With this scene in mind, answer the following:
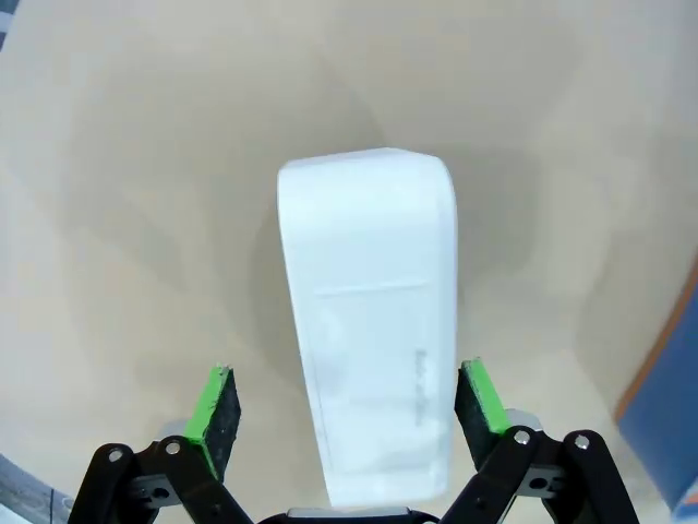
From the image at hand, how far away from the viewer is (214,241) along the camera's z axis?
0.169 m

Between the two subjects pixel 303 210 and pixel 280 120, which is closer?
pixel 303 210

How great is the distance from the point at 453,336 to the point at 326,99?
0.350ft

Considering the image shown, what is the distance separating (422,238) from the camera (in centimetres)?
10.4

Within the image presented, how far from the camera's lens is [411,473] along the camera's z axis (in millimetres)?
130

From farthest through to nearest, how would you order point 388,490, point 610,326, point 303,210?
point 610,326 > point 388,490 > point 303,210

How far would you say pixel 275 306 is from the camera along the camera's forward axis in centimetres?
18.2

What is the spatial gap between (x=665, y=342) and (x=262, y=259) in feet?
0.883

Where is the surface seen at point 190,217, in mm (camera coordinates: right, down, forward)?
(-70, -22, 165)

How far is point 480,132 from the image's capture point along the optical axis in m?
0.165

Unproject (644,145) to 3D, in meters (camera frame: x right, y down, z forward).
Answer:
(0.167, -0.069, 0.172)

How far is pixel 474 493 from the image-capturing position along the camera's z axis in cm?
7.5

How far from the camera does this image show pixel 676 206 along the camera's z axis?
18.6 centimetres

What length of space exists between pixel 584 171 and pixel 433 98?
0.291 feet

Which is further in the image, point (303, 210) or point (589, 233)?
point (589, 233)

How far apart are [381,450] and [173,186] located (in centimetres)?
13.6

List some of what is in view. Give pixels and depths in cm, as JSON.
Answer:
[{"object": "clock", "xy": [371, 328], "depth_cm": 11.0}]

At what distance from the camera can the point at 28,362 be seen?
0.180 meters
